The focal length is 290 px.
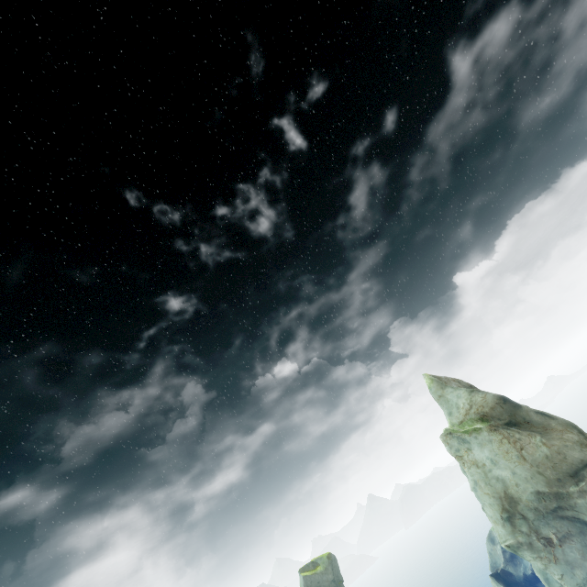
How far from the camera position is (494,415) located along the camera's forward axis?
32688 millimetres

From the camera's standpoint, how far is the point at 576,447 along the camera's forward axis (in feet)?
91.6

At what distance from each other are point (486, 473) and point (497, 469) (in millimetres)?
1241

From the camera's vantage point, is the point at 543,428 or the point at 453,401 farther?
the point at 453,401

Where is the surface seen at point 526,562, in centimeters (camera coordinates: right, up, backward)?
(3018, -3494, -3809)

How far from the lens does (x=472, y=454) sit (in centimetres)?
3200

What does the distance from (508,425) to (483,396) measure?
135 inches

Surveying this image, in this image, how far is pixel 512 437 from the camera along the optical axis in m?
30.3

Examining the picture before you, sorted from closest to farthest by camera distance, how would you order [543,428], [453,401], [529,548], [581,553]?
[581,553], [529,548], [543,428], [453,401]

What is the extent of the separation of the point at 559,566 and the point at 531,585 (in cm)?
1975

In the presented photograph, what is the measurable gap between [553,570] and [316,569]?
124ft

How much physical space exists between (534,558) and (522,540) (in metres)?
1.28

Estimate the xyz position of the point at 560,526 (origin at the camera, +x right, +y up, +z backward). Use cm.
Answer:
(2380, -2078, -2612)

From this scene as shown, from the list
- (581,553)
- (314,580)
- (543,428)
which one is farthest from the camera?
(314,580)

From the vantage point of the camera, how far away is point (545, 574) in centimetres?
2716

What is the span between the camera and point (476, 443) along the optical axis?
3203cm

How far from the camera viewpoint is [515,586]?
3778cm

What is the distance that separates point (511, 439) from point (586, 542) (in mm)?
8473

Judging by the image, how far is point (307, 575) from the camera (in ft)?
160

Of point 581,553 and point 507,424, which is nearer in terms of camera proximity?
point 581,553

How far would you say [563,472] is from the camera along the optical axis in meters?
27.1

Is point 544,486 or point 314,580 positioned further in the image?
point 314,580

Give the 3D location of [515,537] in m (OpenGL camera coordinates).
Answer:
(20.75, -22.80, -27.38)
